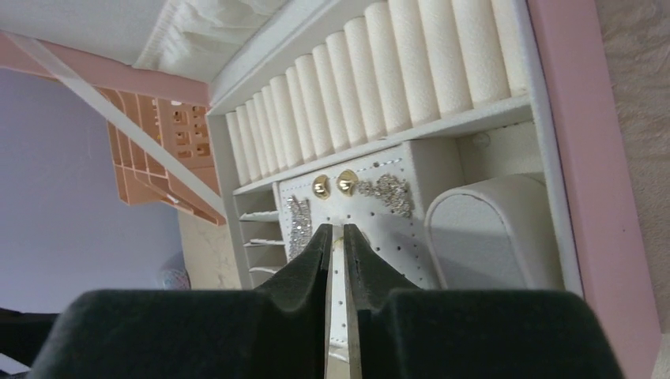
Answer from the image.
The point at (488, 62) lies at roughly 0.113 metres from the camera.
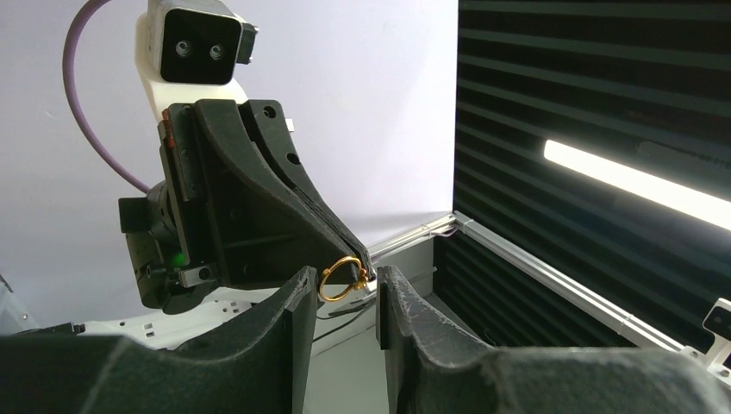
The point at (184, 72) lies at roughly 0.213 metres from the camera.
